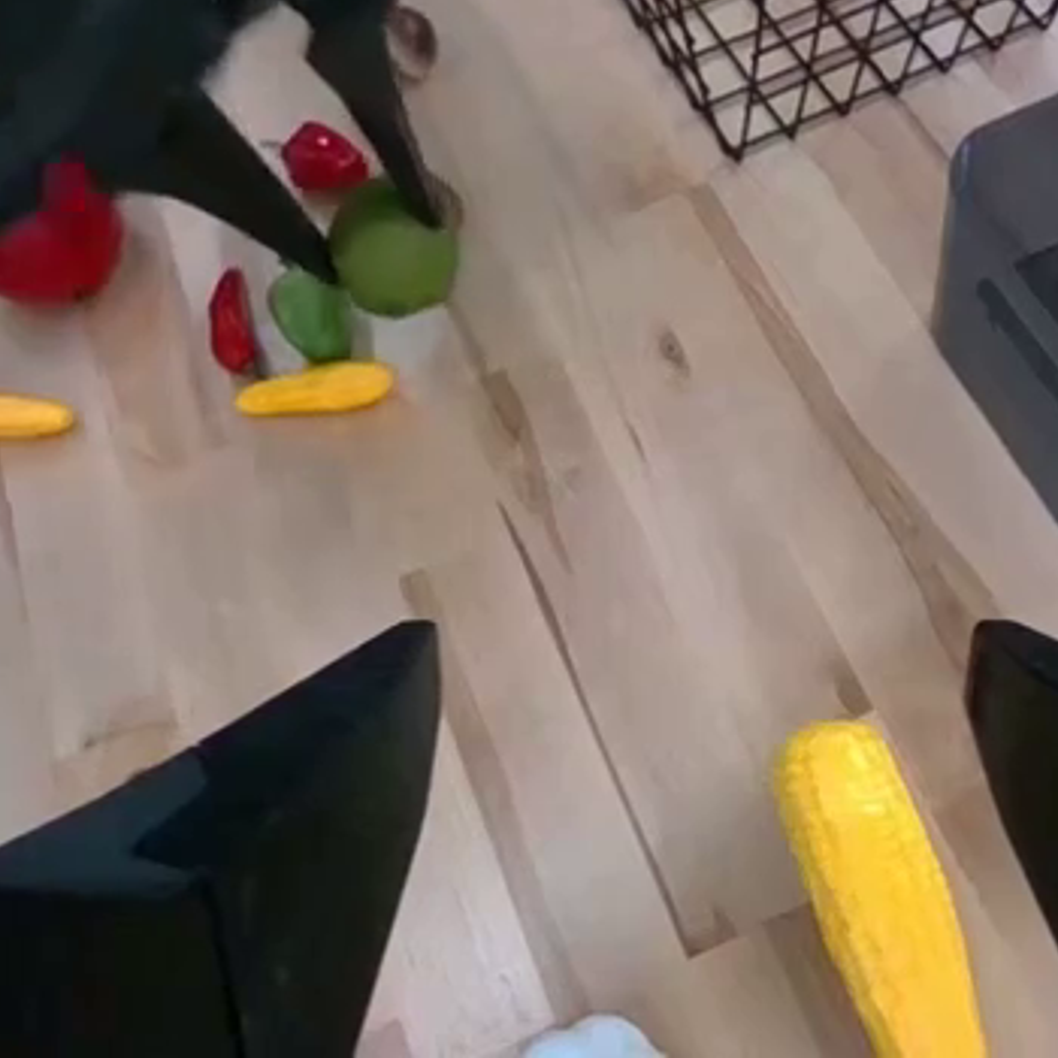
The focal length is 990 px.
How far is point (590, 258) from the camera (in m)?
0.40
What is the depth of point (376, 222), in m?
0.33
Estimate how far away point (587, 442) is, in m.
0.37
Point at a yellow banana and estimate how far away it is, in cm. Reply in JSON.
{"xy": [881, 881], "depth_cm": 27.4}
